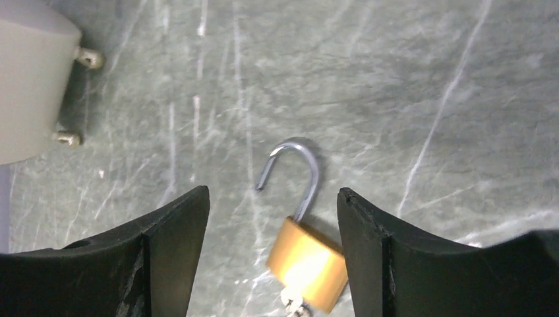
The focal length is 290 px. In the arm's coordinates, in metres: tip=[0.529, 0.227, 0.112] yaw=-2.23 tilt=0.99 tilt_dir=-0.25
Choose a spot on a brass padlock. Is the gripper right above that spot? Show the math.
Brass padlock: pixel (305, 262)
Where the gripper would land: (339, 181)
Gap right in the image: about -0.021 m
Gap up in the image: about -0.064 m
Image right, in the arm's axes = (cos(yaw), sin(yaw)) = (cos(-2.23), sin(-2.23)) = (-0.612, -0.790)
Image up, in the arm's axes = (-sin(yaw), cos(yaw)) = (0.790, -0.612)
Move = gap right * image right + gap up * image up = -0.021 * (-0.612, -0.790) + (-0.064) * (0.790, -0.612) = (-0.038, 0.056) m
Target = tip + move = (0.529, 0.227) + (-0.038, 0.056) = (0.491, 0.283) m
Length of the move = sqrt((-0.038)^2 + 0.056^2) = 0.068 m
Lined up (within 0.02 m)? 0.068 >= 0.02, so no
